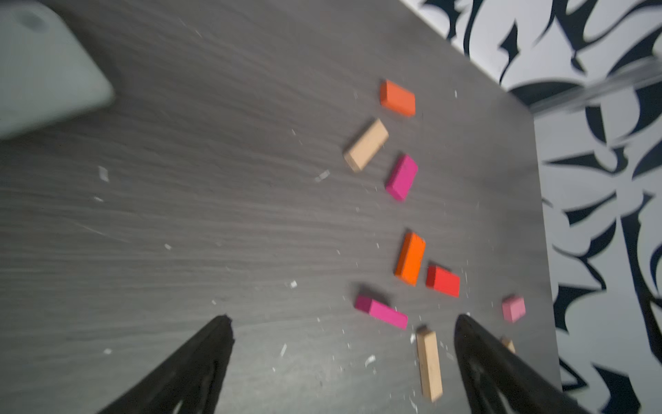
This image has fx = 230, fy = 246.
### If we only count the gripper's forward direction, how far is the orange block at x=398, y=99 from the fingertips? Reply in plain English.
311mm in the pointing direction.

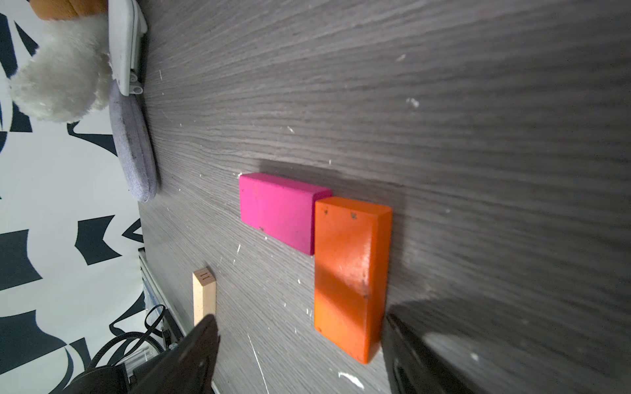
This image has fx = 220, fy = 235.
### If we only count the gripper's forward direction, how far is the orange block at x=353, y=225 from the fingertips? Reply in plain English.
7mm in the pointing direction.

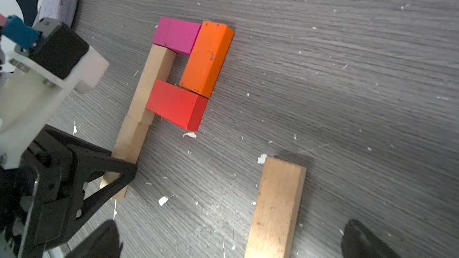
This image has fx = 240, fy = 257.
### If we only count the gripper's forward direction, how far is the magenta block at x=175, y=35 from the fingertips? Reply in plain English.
171mm in the pointing direction.

